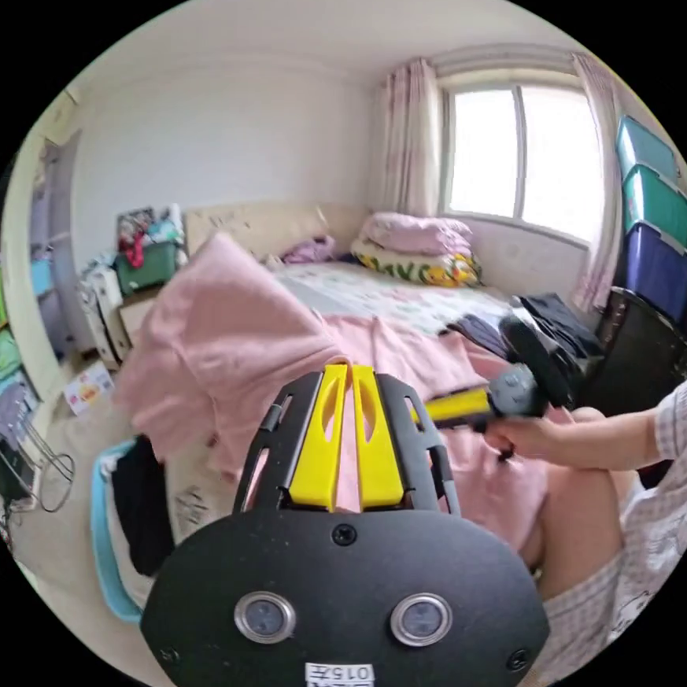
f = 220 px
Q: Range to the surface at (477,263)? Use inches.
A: Approximately 63.8 in.
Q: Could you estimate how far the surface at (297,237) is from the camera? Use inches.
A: Approximately 84.4 in.
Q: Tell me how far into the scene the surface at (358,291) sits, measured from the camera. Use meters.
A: Approximately 1.173 m.
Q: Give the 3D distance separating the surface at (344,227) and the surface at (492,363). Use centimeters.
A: Approximately 240.6 cm.
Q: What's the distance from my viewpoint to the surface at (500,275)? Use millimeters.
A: Approximately 1567 mm.
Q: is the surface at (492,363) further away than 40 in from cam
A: No.
